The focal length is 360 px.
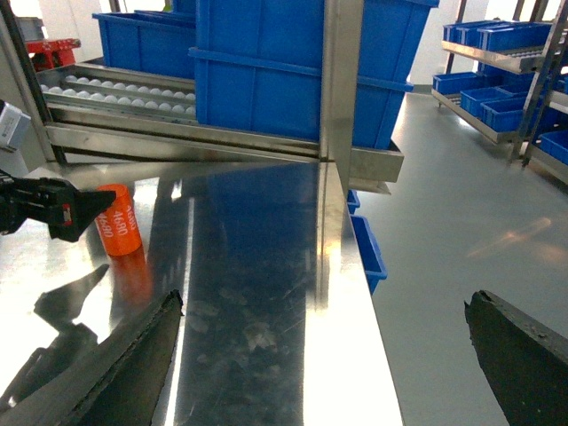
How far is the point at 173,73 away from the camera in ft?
3.91

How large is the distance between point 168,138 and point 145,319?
743 mm

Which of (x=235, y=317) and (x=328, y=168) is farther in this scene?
(x=328, y=168)

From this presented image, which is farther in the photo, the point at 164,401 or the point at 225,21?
the point at 225,21

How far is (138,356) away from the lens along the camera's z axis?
82 millimetres

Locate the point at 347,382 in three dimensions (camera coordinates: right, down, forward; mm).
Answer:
(50, 141, 305)

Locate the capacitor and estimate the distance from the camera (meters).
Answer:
[118,231], 0.443 meters

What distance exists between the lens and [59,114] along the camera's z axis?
2.482ft

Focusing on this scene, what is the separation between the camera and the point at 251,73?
0.76m

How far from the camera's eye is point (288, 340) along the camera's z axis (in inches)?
13.63

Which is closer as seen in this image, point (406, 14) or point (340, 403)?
point (340, 403)

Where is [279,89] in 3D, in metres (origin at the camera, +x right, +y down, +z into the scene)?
(-0.024, -0.287, 0.768)

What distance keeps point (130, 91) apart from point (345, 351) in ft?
3.33

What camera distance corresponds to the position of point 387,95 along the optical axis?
76.2cm

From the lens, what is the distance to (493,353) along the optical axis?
86mm

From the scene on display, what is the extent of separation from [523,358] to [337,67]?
0.66m

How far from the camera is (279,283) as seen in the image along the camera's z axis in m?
0.42

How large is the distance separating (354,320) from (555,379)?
31.0cm
